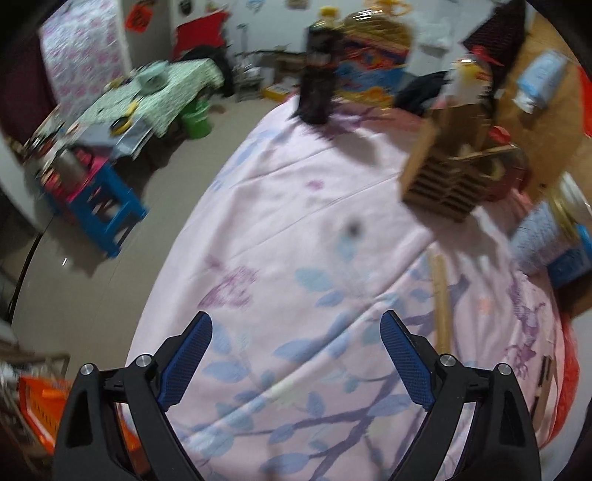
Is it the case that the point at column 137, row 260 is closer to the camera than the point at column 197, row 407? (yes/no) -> no
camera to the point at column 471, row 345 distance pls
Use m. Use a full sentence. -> The point at column 471, row 345 sits 0.242 m from the camera.
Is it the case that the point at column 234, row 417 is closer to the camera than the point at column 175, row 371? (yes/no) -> no
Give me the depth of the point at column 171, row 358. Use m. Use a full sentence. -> The camera sees the point at column 171, row 358 at a depth of 0.070 m.
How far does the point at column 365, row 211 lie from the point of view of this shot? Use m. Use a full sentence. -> From the lens, the point at column 365, row 211 is about 0.331 m away.
